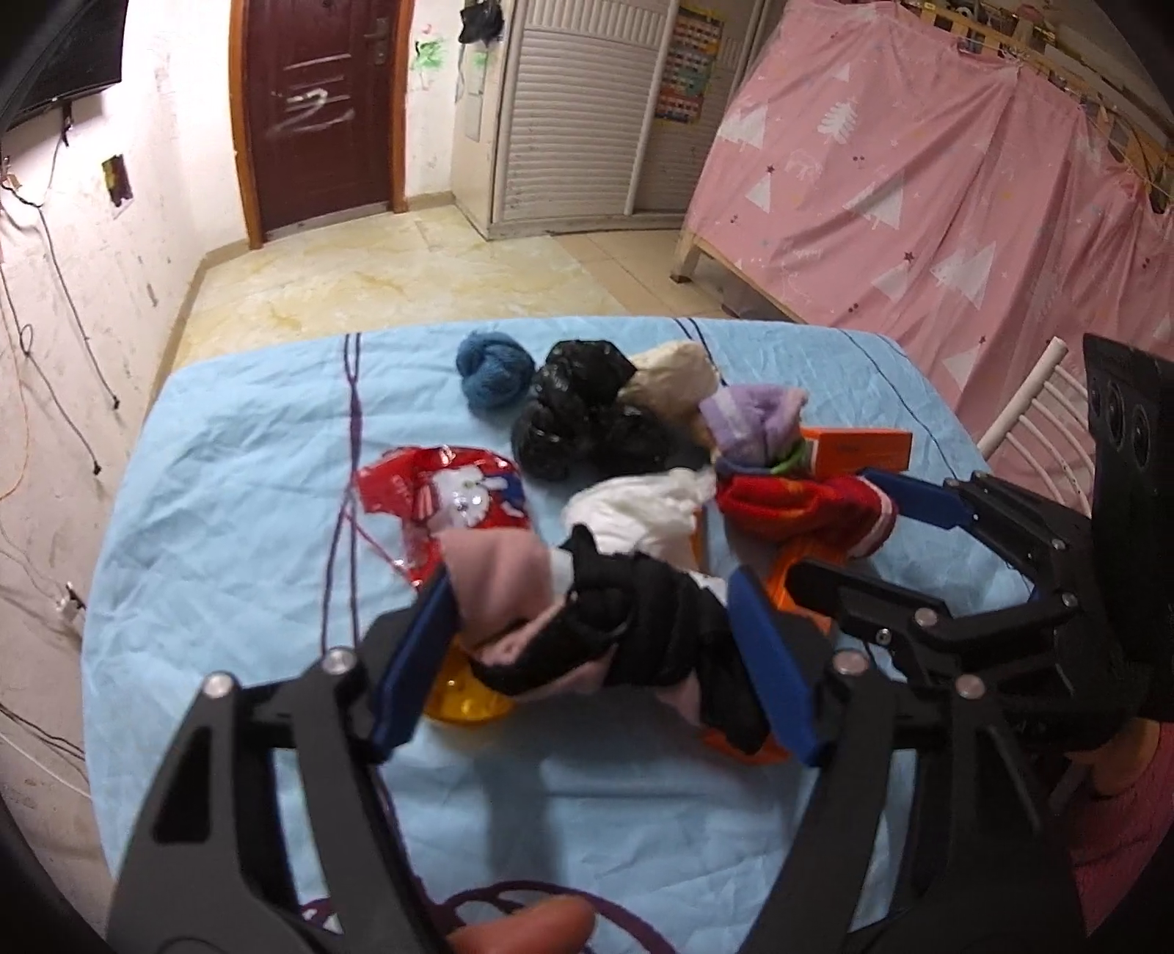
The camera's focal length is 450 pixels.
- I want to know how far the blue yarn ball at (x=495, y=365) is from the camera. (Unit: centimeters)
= 19.4
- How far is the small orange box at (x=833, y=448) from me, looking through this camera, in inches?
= 7.4
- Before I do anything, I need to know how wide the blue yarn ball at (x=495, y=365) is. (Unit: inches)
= 1.3
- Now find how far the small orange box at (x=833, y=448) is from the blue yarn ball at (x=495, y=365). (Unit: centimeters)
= 15.8
